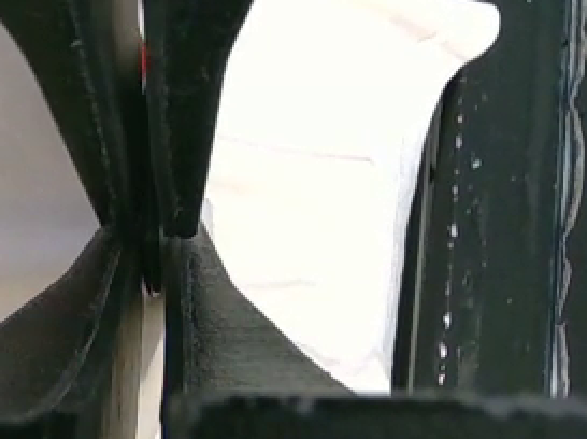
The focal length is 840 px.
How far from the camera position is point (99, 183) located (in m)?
0.111

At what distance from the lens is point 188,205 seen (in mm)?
117

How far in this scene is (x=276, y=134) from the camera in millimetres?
326

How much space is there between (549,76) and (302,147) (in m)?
0.142

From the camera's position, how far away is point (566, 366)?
40.8cm

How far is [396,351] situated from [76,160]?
11.26 inches

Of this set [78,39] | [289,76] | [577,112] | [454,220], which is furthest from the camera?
[577,112]

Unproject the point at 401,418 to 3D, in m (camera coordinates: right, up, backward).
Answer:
(0.004, -0.008, -0.035)

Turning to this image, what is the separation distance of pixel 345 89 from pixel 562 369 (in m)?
0.169

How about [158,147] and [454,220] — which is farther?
[454,220]

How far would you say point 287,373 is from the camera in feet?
0.270

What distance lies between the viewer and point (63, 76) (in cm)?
9.1

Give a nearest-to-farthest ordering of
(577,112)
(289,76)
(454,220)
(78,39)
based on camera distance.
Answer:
(78,39)
(289,76)
(454,220)
(577,112)

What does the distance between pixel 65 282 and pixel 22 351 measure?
23 mm

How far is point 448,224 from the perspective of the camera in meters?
0.379

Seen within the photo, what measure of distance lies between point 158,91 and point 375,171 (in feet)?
0.852

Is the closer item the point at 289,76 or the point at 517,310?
the point at 289,76

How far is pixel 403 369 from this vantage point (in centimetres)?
37.7

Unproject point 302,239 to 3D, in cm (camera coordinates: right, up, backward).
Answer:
(0.3, -0.7, -33.7)

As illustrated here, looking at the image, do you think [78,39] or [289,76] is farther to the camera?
[289,76]

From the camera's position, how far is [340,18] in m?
0.334

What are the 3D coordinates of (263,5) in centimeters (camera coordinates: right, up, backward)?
(-1.2, 8.3, -32.0)

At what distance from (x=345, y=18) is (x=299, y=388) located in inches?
10.79
